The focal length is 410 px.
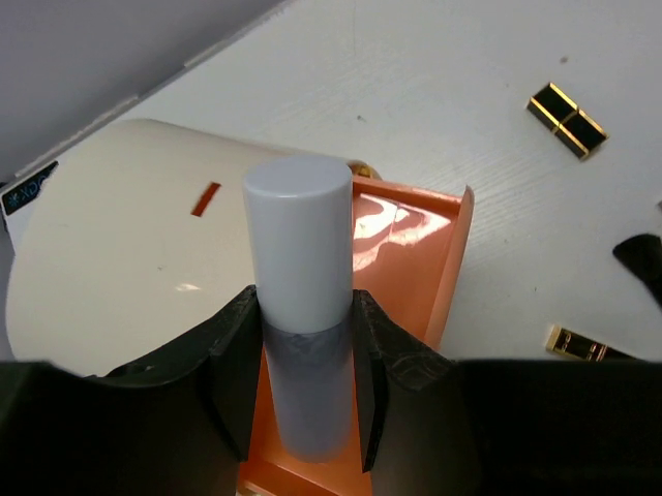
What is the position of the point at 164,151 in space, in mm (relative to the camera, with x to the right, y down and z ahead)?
(-95, -60, 242)

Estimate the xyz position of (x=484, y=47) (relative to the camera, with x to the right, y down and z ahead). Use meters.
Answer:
(0.167, -0.212, 0.416)

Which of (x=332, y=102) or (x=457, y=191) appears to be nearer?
(x=457, y=191)

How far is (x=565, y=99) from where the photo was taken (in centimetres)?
37.1

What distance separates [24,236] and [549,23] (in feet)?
1.590

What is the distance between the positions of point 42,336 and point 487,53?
0.455 m

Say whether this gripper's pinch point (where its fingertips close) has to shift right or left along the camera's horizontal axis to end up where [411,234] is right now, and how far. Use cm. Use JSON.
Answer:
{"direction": "right", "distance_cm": 5.3}

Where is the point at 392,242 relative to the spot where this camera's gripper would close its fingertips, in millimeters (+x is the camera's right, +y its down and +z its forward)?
(43, -22, 72)

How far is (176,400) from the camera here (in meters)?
0.062

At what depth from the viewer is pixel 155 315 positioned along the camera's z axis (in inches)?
7.97

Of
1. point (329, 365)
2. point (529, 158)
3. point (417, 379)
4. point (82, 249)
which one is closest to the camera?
point (417, 379)

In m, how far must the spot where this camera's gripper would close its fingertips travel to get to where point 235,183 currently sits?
0.096

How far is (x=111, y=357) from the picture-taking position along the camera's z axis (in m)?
0.211

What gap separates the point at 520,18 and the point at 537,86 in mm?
75

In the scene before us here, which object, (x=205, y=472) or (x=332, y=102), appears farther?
(x=332, y=102)

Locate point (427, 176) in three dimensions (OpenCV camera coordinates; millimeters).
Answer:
(108, -78, 421)

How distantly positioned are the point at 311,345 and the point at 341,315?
0.045 ft

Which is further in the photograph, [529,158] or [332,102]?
[332,102]

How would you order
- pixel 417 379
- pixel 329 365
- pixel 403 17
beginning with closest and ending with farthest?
pixel 417 379, pixel 329 365, pixel 403 17

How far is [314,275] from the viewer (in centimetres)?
11.9

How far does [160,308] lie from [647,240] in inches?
15.84

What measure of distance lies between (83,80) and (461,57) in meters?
0.435

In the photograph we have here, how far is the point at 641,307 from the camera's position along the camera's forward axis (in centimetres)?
36.0

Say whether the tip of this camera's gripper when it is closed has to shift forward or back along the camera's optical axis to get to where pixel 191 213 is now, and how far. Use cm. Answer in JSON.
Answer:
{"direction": "forward", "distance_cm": 6.1}

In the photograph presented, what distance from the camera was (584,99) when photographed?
0.386 meters

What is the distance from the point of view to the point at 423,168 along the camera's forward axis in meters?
0.423

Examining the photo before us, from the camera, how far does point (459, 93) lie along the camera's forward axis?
419 mm
